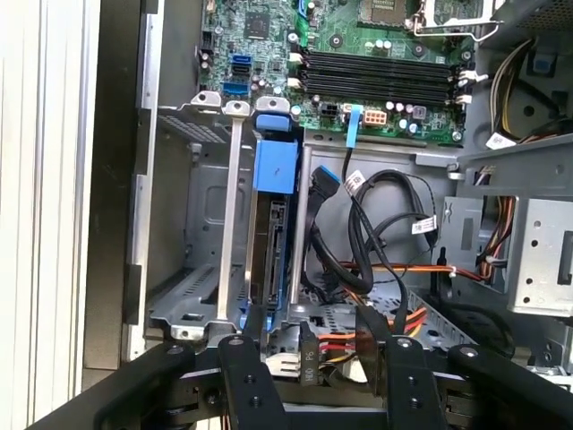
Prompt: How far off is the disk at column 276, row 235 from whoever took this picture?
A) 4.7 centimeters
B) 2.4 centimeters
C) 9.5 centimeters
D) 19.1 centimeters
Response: D

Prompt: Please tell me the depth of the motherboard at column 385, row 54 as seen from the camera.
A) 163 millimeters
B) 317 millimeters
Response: B

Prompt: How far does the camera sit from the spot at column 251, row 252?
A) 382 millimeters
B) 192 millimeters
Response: B

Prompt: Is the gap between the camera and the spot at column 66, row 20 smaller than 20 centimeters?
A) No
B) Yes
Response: A

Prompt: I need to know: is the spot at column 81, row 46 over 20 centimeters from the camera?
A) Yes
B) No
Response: A

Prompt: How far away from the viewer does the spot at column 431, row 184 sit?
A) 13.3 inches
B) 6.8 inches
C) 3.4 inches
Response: A

